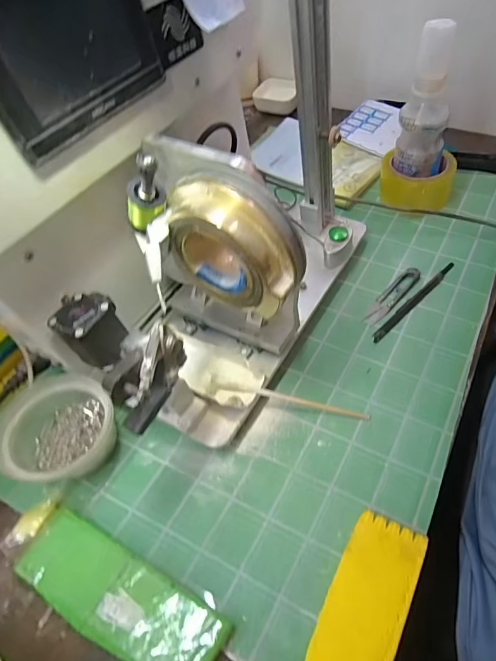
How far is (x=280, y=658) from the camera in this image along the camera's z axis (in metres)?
0.274

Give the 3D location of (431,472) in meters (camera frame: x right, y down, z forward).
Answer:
(0.169, 0.131, 0.329)

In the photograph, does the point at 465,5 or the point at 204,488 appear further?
the point at 465,5

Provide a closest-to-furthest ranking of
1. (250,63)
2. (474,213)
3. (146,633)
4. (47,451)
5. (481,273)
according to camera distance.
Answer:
(146,633) → (47,451) → (481,273) → (474,213) → (250,63)

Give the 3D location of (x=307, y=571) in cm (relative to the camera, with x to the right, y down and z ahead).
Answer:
(5.1, 19.8, 30.6)

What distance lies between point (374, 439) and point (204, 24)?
1.275 feet

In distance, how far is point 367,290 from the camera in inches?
18.87

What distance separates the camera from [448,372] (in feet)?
1.270

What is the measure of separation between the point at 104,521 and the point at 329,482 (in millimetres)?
202

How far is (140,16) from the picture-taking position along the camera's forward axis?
0.329 metres

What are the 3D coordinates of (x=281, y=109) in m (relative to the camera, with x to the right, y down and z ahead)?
(0.077, -0.402, 0.768)

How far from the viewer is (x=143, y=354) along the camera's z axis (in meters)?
0.308

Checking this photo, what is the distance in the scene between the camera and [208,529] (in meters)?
0.345

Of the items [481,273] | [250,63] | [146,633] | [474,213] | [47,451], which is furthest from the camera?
[250,63]

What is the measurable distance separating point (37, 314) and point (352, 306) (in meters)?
0.316

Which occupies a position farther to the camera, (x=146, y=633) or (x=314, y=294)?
(x=314, y=294)

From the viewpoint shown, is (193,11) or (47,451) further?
(47,451)

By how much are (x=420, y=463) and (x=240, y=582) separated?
0.604 ft

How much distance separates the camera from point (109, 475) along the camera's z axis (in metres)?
0.393

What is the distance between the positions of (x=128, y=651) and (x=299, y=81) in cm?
50.6

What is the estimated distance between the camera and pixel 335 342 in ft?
1.432

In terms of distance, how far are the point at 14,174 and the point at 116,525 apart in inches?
11.07

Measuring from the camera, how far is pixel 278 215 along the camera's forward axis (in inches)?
11.68
